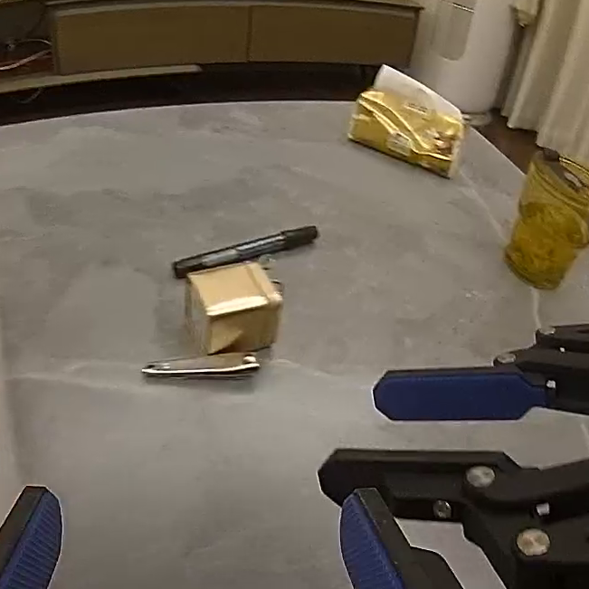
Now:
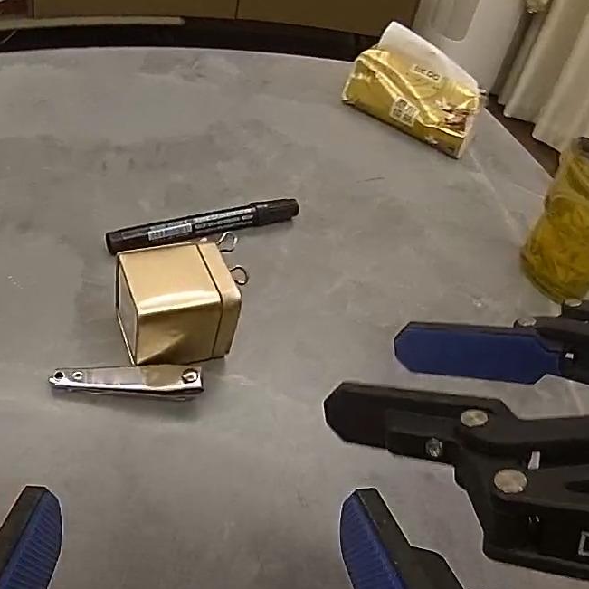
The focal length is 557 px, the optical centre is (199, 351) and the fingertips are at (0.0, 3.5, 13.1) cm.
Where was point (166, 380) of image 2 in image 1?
[231, 363]
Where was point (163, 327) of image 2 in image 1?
[226, 324]
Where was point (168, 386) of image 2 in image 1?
[233, 367]
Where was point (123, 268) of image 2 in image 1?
[192, 284]
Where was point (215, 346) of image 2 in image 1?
[265, 338]
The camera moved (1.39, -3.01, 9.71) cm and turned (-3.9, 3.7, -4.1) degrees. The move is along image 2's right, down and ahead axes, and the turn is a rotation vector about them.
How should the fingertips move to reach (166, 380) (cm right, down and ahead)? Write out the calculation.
In image 1: (231, 363)
Lens distortion: small
With the camera's turn undone = (231, 363) rotated by (3.9, -3.7, 4.1) degrees = (195, 326)
Disparity in y = 326 − 380 = -54 px
Pixels from centre = 326 − 351 = -25 px
Depth = (focal length × move down − pixels from centre × move ahead) ÷ disparity = (557 × (-3.01) − (-25) × 9.71) ÷ (-54) = (-1676.57 − (-242.75)) ÷ (-54) = -1433.82 ÷ (-54) = 26.6 cm
Right of the camera = (x − centre x) × depth ÷ focal length = (166 − 199) × 26.6 ÷ 557 = -1.6 cm
Down from the camera = (y − centre y) × depth ÷ focal length = (380 − 351) × 26.6 ÷ 557 = 1.4 cm
Offset = (right, down, depth) − fingertips = (-1.6, 1.4, 26.6) − (0.0, 3.5, 13.1) = (-1.6, -2.1, 13.5) cm
Between the fingers? no
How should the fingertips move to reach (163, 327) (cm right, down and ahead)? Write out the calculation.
In image 1: (226, 324)
Lens distortion: small
With the camera's turn undone = (226, 324) rotated by (3.9, -3.7, 4.1) degrees = (193, 287)
Disparity in y = 287 − 327 = -40 px
Pixels from centre = 287 − 351 = -64 px
Depth = (focal length × move down − pixels from centre × move ahead) ÷ disparity = (557 × (-3.01) − (-64) × 9.71) ÷ (-40) = (-1676.57 − (-621.44)) ÷ (-40) = -1055.13 ÷ (-40) = 26.4 cm
Right of the camera = (x − centre x) × depth ÷ focal length = (163 − 199) × 26.4 ÷ 557 = -1.7 cm
Down from the camera = (y − centre y) × depth ÷ focal length = (327 − 351) × 26.4 ÷ 557 = -1.1 cm
Offset = (right, down, depth) − fingertips = (-1.7, -1.1, 26.4) − (0.0, 3.5, 13.1) = (-1.7, -4.6, 13.3) cm
Between the fingers? no
